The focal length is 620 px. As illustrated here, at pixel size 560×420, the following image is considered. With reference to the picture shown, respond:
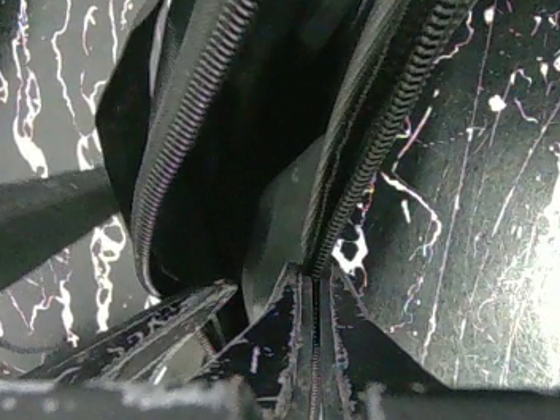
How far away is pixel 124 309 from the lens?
404 millimetres

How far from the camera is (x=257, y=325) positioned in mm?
106

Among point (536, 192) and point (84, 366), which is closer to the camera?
point (84, 366)

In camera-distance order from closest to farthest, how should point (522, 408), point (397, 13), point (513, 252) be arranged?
point (522, 408) → point (397, 13) → point (513, 252)

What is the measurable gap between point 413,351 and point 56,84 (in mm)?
257

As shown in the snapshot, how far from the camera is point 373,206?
0.297 metres

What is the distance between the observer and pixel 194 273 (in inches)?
6.97

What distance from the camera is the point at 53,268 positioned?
16.83 inches

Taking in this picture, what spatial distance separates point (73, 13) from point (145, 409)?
361 mm

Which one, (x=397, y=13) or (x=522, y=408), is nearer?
(x=522, y=408)

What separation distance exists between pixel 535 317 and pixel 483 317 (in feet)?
0.078

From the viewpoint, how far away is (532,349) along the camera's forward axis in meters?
0.277

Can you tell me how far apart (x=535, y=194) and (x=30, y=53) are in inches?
11.79

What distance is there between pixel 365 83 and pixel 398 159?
0.189 m

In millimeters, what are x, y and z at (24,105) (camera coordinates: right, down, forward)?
(-158, -65, 397)

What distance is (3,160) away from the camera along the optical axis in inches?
16.61

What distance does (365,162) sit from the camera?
0.110 m

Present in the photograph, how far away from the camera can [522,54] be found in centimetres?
24.5

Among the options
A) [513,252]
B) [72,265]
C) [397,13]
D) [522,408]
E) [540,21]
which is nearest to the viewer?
[522,408]

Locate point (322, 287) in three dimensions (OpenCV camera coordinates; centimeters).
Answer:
(0.9, 1.6, 12.7)

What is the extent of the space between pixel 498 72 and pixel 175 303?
0.168m

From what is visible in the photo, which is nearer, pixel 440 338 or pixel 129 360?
pixel 129 360

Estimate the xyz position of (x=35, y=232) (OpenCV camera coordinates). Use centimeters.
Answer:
(-6.6, 0.6, 17.3)
